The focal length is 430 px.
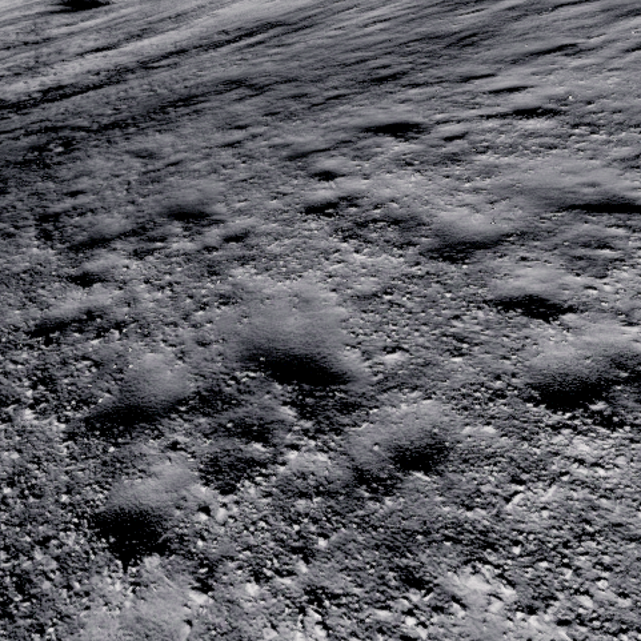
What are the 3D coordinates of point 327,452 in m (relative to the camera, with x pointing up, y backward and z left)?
(-1.07, -3.55, -0.04)

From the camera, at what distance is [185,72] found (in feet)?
58.7

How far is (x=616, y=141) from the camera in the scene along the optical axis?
6.22 metres

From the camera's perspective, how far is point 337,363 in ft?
13.8

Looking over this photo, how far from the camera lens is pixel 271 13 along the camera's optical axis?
2576cm

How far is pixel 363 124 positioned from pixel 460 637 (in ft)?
26.8

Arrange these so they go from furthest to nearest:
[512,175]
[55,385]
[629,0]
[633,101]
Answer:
[629,0], [633,101], [512,175], [55,385]

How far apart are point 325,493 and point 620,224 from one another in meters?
4.41

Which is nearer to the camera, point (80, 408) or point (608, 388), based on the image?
point (608, 388)

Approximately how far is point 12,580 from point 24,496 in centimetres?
70

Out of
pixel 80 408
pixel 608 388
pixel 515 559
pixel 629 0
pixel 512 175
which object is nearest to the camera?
pixel 515 559

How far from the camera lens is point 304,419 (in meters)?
3.81

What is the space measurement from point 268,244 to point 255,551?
3.94 metres

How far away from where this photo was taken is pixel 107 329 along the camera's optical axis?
5.14m

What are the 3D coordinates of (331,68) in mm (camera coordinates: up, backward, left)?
(7299, -12023, -284)

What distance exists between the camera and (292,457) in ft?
11.7

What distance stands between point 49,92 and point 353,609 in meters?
31.5

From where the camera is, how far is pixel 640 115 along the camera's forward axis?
6.59m

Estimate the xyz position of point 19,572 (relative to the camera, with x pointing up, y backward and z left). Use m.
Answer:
(-1.92, -3.18, 2.30)

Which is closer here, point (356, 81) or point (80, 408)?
point (80, 408)

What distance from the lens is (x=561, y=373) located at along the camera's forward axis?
378cm

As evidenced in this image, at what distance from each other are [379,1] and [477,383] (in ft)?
66.7

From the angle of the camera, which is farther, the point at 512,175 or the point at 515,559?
the point at 512,175
